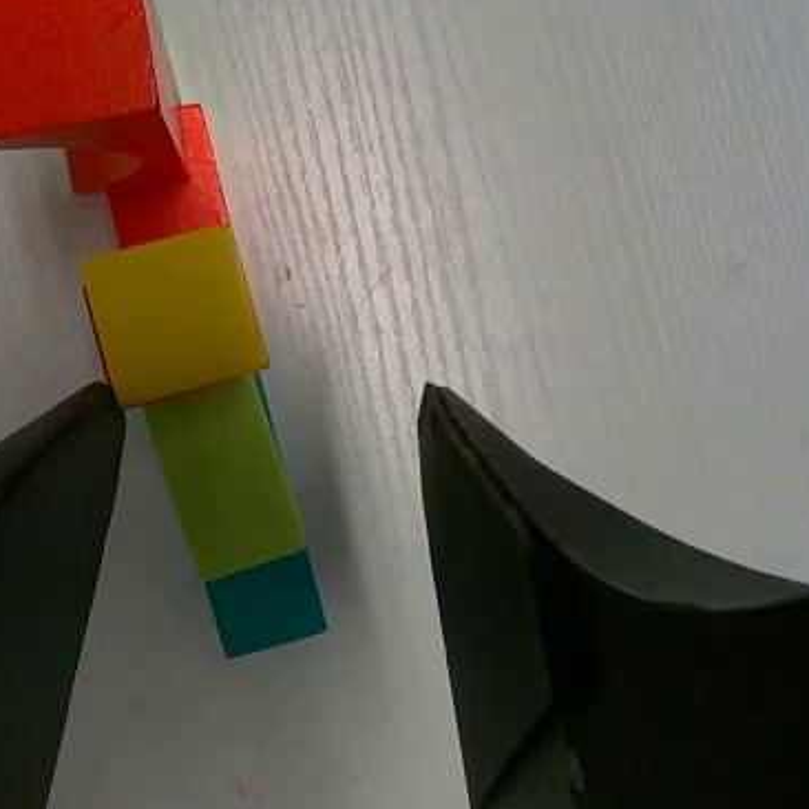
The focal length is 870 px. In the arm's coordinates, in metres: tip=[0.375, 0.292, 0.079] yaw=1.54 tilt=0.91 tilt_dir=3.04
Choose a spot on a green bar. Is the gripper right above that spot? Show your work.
Green bar: at (222, 480)
Going straight down, the gripper lands at: (261, 391)
Error right in the image ≈ -0.007 m
Error up in the image ≈ -0.019 m
Image right, in the arm's axes = (cos(yaw), sin(yaw)) = (cos(1.54), sin(1.54)) = (0.031, 1.000)
Image up, in the arm's axes = (-sin(yaw), cos(yaw)) = (-1.000, 0.031)
Move = error right * image right + error up * image up = -0.007 * (0.031, 1.000) + (-0.019) * (-1.000, 0.031) = (0.019, -0.008) m
Target = tip + move = (0.375, 0.292) + (0.019, -0.008) = (0.394, 0.284) m
Distance to move = sqrt(0.019^2 + (-0.008)^2) = 0.021 m
Lined up (within 0.02 m)? 0.021 >= 0.02, so no
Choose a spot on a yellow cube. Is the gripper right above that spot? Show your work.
Yellow cube: at (175, 314)
Going straight down, the gripper lands at: (261, 391)
Error right in the image ≈ -0.014 m
Error up in the image ≈ 0.016 m
Image right, in the arm's axes = (cos(yaw), sin(yaw)) = (cos(1.54), sin(1.54)) = (0.031, 1.000)
Image up, in the arm's axes = (-sin(yaw), cos(yaw)) = (-1.000, 0.031)
Move = error right * image right + error up * image up = -0.014 * (0.031, 1.000) + 0.016 * (-1.000, 0.031) = (-0.016, -0.014) m
Target = tip + move = (0.375, 0.292) + (-0.016, -0.014) = (0.359, 0.278) m
Distance to move = sqrt((-0.016)^2 + (-0.014)^2) = 0.021 m
Lined up (within 0.02 m)? 0.021 >= 0.02, so no
